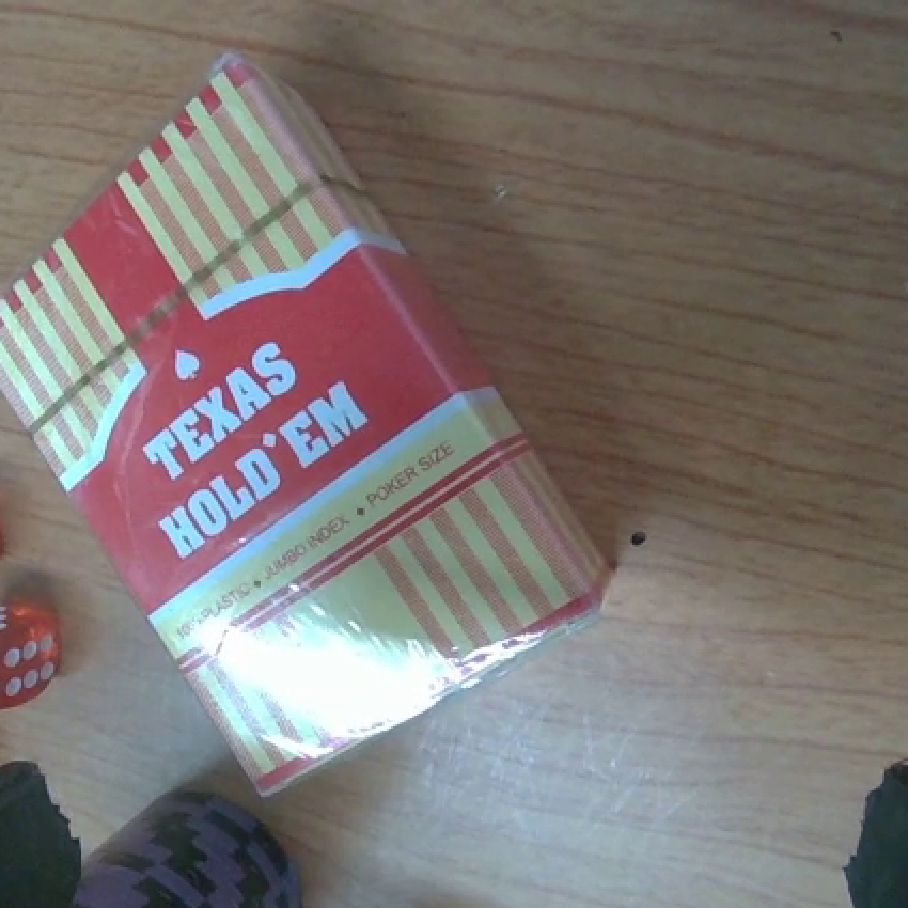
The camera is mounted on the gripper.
### In an image editor, if I drag the dice at pixel [1, 650] horizontally until it overlaps the gripper, which direction, left or right, do I drag?
right

### To push the dice at pixel [1, 650] off the farther of the photo's left and right edges, which side of it do I poke, right or left?
left

